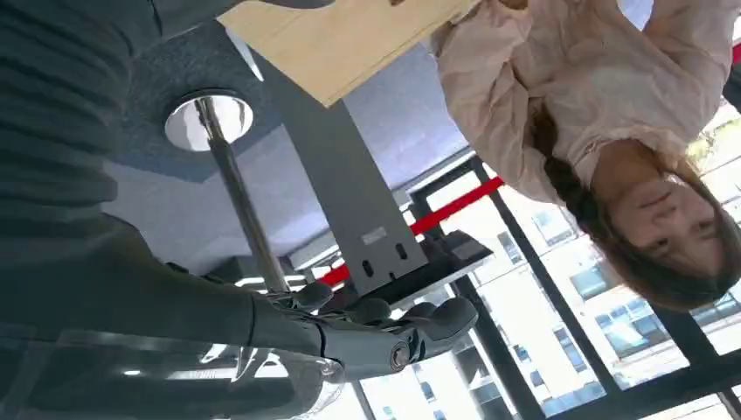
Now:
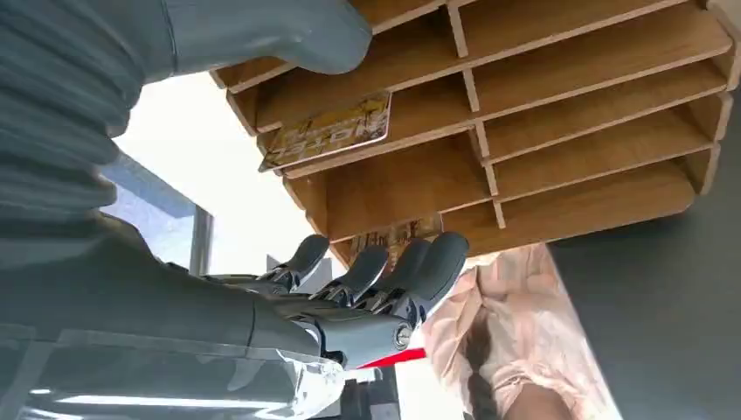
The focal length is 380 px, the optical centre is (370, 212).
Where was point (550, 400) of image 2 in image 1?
[630, 148]
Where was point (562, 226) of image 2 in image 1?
out of view
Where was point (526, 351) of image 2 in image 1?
[591, 114]
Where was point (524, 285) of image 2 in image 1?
[566, 59]
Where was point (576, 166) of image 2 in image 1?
out of view
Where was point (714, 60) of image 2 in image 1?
out of view
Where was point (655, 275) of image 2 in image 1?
out of view
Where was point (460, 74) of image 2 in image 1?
out of view
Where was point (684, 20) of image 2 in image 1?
out of view
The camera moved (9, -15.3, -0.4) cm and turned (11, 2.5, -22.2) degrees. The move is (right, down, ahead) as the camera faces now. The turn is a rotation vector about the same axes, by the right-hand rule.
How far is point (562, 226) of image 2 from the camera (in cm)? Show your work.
Same point in image 1: out of view, so can't triangulate
Depth: about 21.2 cm
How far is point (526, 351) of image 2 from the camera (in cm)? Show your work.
Same point in image 1: (591, 114)
Lens distortion: small
Corrected for the turn = (591, 114) rotated by (-11, -2.5, 22.2) degrees = (574, 272)
Shift in y = 272 - 351 = -79 px
Pixels from centre = 272 - 212 = 60 px
Depth = (focal length * move down - pixels from centre * move ahead) / shift = (380 * (-15.3) - 60 * (-0.4)) / (-79) = (-5814 - (-24)) / (-79) = -5790 / (-79) = 73.3 cm
